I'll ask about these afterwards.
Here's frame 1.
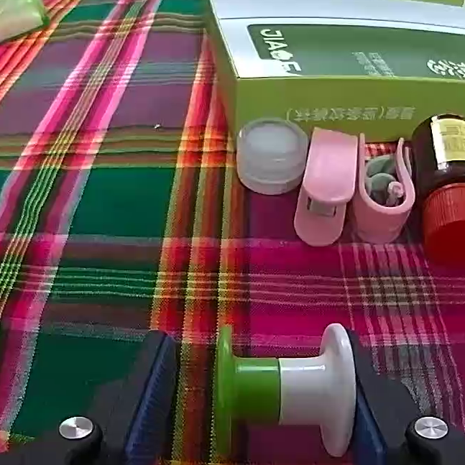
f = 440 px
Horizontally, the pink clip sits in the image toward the right.
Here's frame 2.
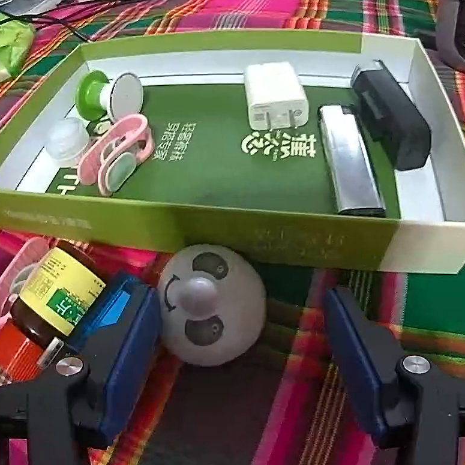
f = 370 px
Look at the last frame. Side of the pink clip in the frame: left.
